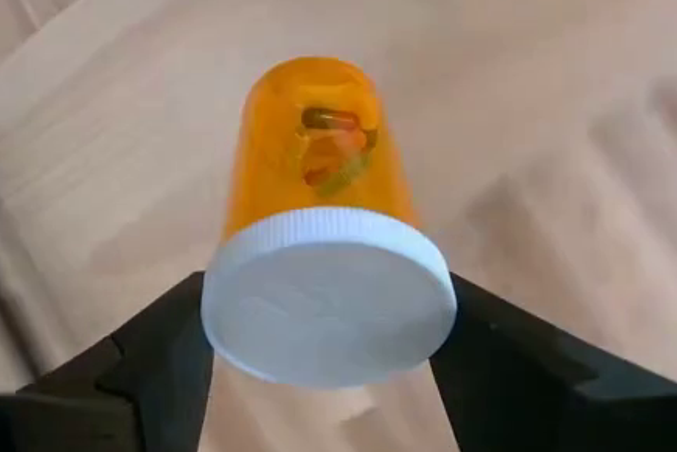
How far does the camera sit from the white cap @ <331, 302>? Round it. 8 cm
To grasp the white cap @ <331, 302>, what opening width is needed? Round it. 4 cm
